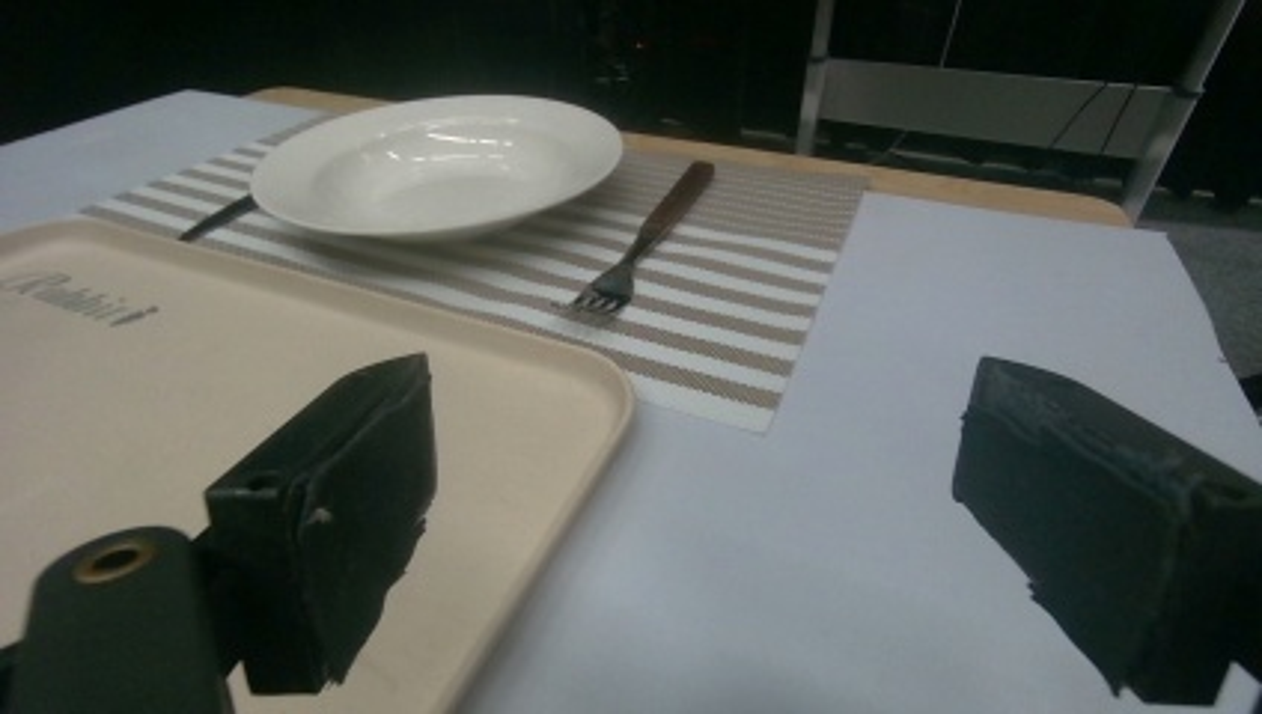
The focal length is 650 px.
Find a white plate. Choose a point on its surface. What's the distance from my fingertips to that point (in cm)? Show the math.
Where the fingertips would meet: at (681, 394), depth ≈ 11.2 cm
White plate: at (433, 171), depth ≈ 43.2 cm
Ahead = object depth - fingertip depth = 43.2 - 11.2 = 32.0 cm
Right of the fingertips ≈ -14.0 cm
Down from the fingertips ≈ -13.1 cm
Total distance = √(ahead² + right² + down²) = √(32.0² + (-14.0)² + (-13.1)²) = 37.3 cm
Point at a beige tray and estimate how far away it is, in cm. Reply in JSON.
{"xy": [147, 397], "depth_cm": 26.2}
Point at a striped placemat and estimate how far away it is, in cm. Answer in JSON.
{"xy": [706, 334], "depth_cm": 29.3}
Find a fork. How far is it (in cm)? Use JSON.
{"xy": [602, 298], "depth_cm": 31.6}
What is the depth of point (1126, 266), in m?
0.336
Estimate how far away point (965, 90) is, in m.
1.493
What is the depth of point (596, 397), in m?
0.257
